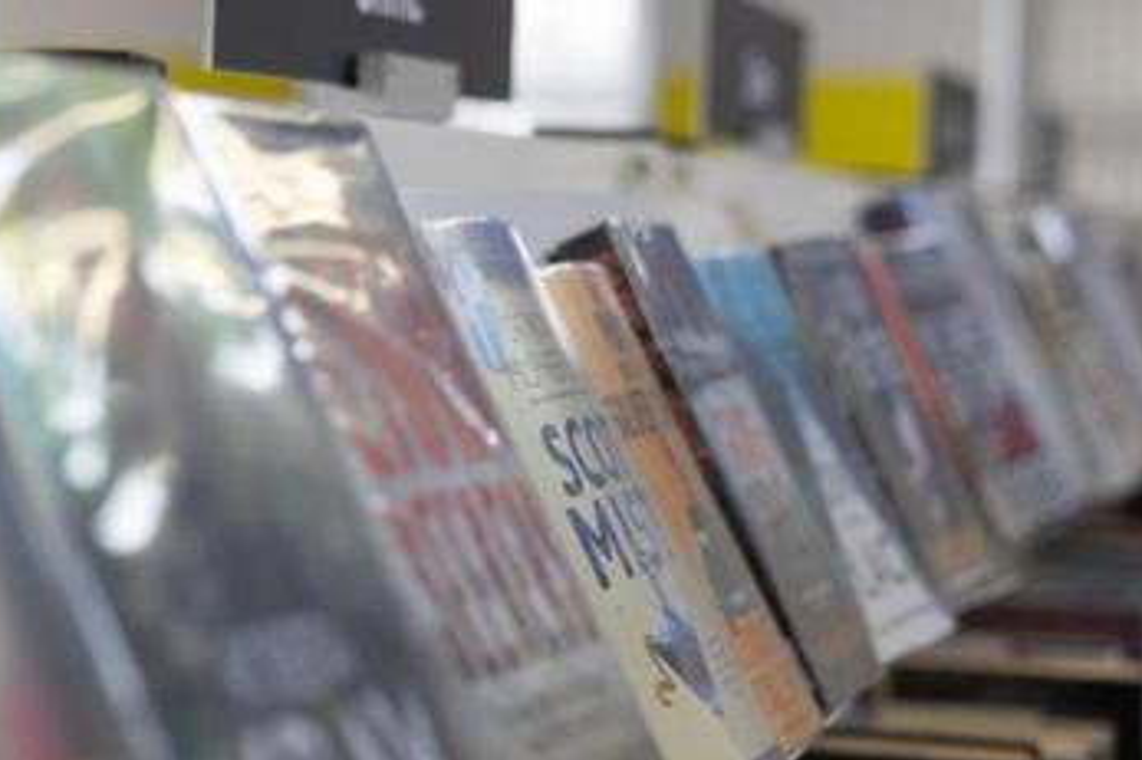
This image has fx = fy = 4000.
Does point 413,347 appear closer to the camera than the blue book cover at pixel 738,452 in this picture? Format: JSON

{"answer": true}

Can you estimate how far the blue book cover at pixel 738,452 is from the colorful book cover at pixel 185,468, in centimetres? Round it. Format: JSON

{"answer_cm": 56}

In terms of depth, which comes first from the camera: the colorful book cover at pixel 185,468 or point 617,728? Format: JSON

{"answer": "colorful book cover at pixel 185,468"}

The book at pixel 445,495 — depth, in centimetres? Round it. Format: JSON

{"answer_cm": 105}

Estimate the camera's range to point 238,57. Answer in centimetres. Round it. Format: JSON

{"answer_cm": 135}

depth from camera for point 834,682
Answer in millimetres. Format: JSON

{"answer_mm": 1429}

